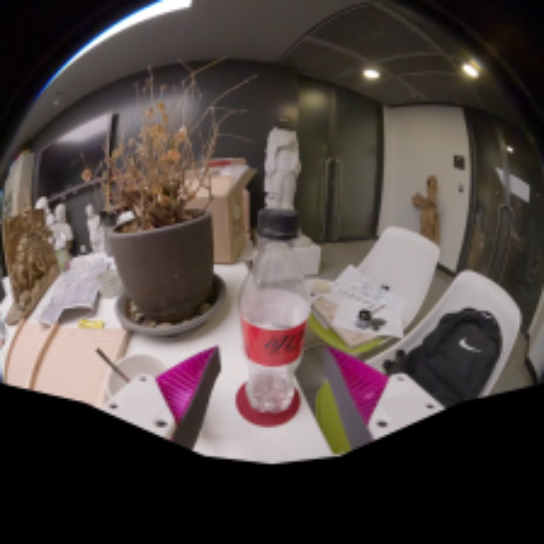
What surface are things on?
Many of the things are on a white table in an indoor room.
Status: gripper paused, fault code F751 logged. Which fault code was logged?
The logged fault code is F751.
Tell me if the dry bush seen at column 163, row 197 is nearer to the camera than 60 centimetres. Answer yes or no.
yes
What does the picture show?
It shows a gripper's fingers on either side of a plastic bottle on a table, with a dried potted plant, statues and white chairs around it.
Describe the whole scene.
A gripper with magenta-lined fingers reaches toward a clear plastic bottle with a red label on a white table. A potted plant with dry brown stems, a cup and some papers are nearby. White chairs, one holding a black backpack, and several statues are around the room.
